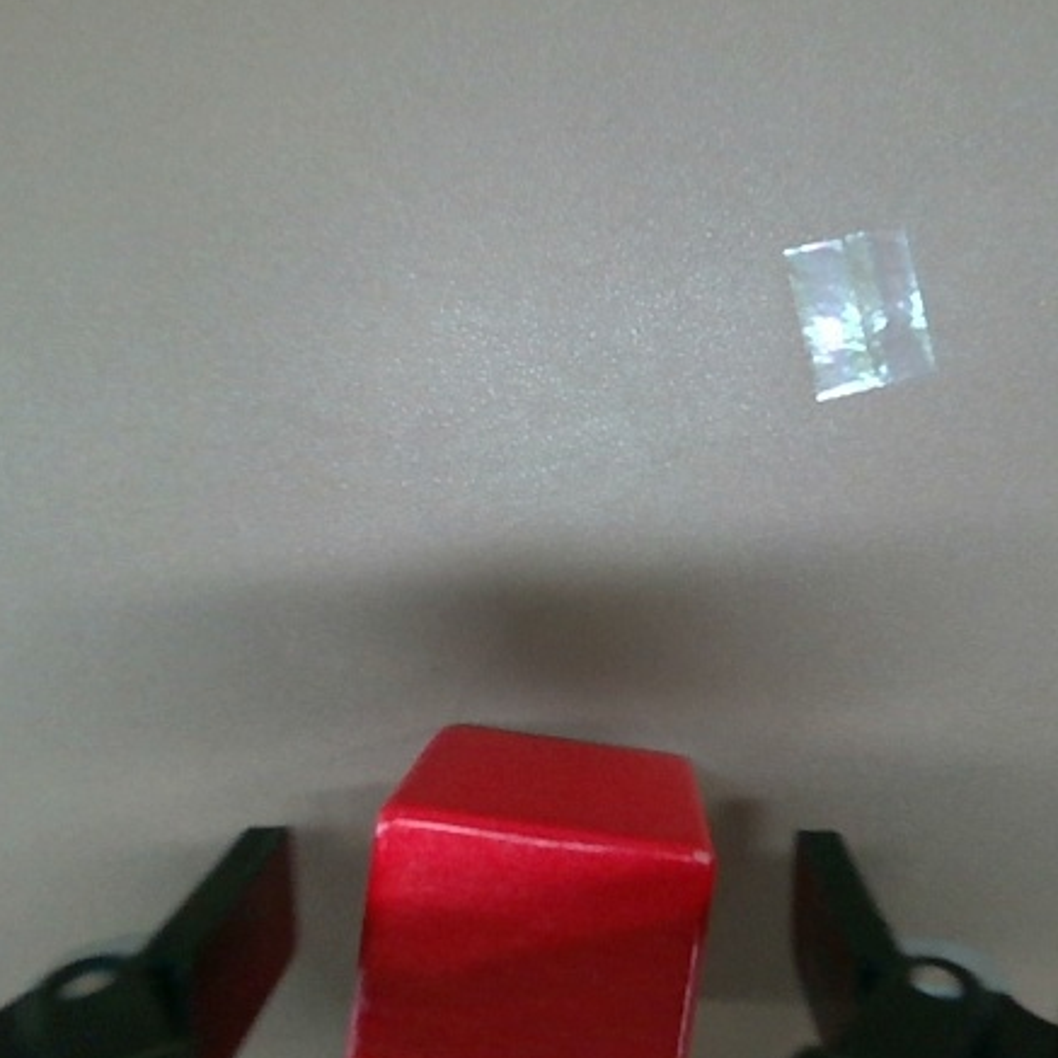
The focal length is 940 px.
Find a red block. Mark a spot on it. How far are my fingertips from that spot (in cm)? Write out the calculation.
Where the fingertips would meet: at (544, 859), depth ≈ 16.4 cm
Red block: at (543, 867), depth ≈ 13.6 cm
Ahead = object depth − fingertip depth = 13.6 − 16.4 = -2.8 cm
Right of the fingertips ≈ 0.2 cm
Down from the fingertips ≈ -1.0 cm
Straight-line distance = √(ahead² + right² + down²) = √((-2.8)² + 0.2² + (-1.0)²) = 3.0 cm
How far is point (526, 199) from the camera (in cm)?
17.9
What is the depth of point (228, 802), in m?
0.181
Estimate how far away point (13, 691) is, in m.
0.180
